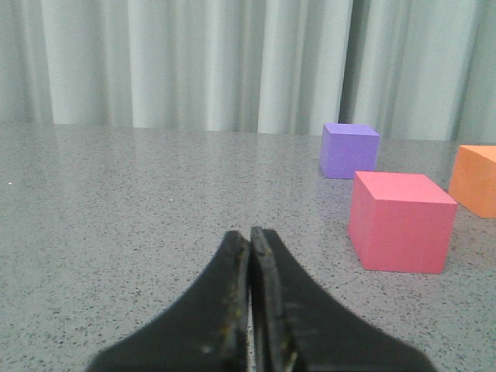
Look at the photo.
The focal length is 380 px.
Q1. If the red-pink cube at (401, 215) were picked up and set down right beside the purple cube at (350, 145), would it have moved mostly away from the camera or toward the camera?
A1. away from the camera

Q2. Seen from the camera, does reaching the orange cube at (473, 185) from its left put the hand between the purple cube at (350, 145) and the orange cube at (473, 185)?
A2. yes

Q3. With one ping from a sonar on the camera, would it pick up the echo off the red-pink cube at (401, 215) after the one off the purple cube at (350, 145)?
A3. no

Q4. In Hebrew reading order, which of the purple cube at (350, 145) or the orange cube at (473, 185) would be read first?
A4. the orange cube

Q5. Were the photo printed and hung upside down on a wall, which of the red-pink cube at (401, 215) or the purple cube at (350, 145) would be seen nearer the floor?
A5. the purple cube

